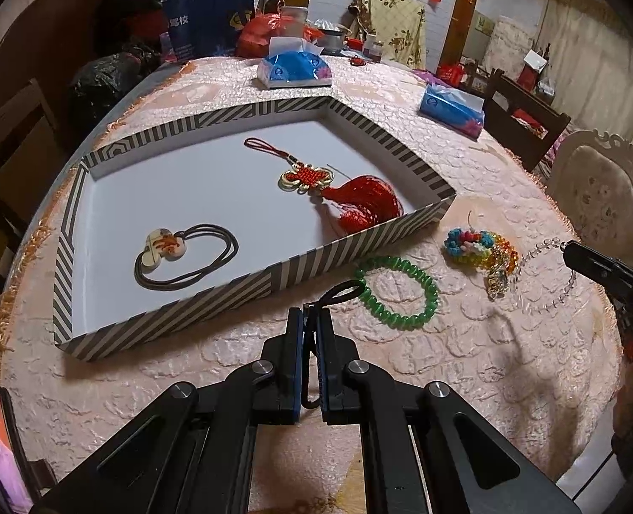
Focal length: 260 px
Operator: Tell me the distance from the camera to point column 367, row 202. Give it in m. Answer in JSON.
Robot: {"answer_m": 0.183}
Operator: Report the depth value at point column 202, row 139. Give it in m. Answer in JSON.
Robot: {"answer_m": 0.268}
Operator: Camera-to-point column 418, row 205 range in m? Answer in JSON.
Robot: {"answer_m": 0.243}
Operator: What's the range from the camera to point column 91, row 269 in m? Answer in JSON.
Robot: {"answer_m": 0.156}
Operator: Camera distance of point column 480, row 239 in m? Answer in JSON.
Robot: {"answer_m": 0.202}
Operator: What depth does the camera see point column 463, row 392 at in m? Answer in JSON.
Robot: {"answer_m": 0.142}
